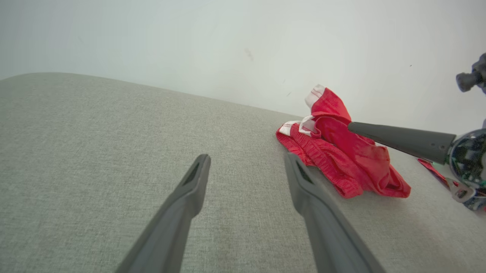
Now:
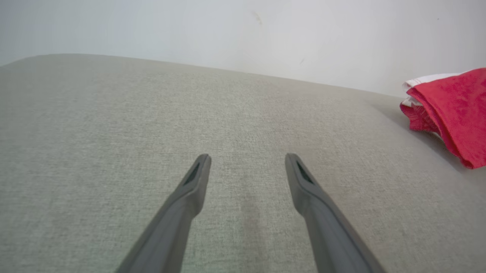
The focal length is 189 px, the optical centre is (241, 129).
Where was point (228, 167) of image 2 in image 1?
[218, 179]
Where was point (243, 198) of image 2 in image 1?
[230, 207]
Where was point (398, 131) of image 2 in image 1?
hidden
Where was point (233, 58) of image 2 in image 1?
[228, 77]
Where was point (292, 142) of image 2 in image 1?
[276, 159]
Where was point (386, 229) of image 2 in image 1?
hidden
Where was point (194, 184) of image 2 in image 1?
on the gripper
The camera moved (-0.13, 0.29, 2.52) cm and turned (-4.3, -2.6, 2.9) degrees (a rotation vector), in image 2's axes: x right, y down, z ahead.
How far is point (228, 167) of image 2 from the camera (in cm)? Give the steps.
In image 1: (218, 179)
Lens distortion: small
With the camera's turn undone = (218, 179) rotated by (4.3, 2.6, -2.9) degrees = (229, 165)
Shift in y = 165 − 167 = -2 px, too small to triangulate
Depth ≈ 16.4 cm
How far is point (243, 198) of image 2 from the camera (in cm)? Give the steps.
In image 1: (230, 207)
Lens distortion: small
With the camera's turn undone = (230, 207) rotated by (4.3, 2.6, -2.9) degrees = (242, 191)
Shift in y = 191 − 198 = -7 px, too small to triangulate
Depth ≈ 14.5 cm
